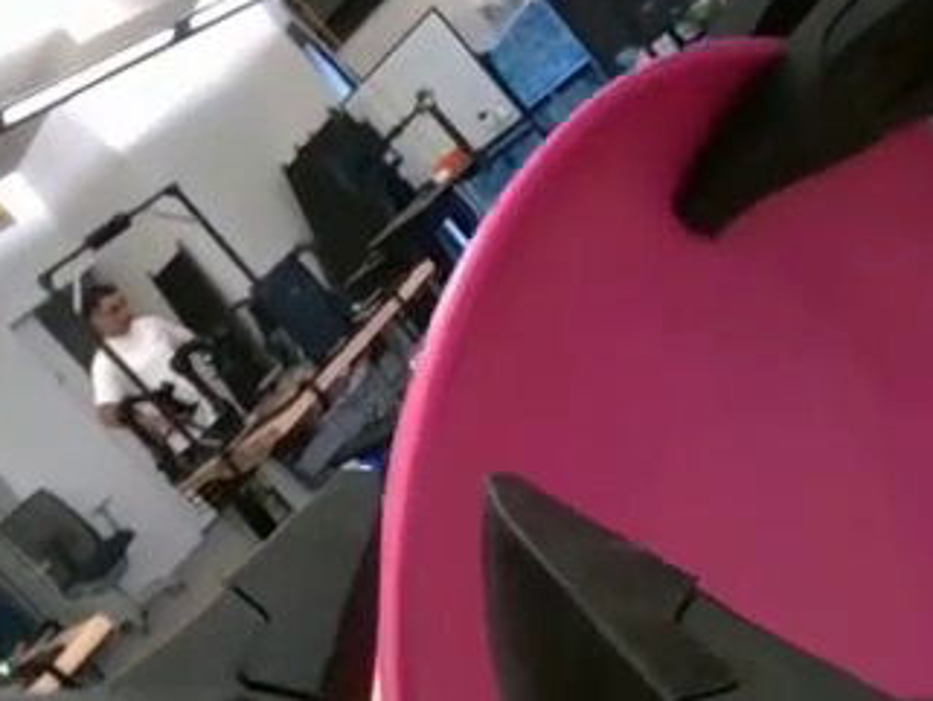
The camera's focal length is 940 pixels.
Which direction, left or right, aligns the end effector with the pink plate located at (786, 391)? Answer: right
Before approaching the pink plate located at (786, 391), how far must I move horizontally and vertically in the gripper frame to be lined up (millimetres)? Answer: 85 right, 22 down
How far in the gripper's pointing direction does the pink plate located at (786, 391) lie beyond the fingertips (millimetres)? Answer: 92
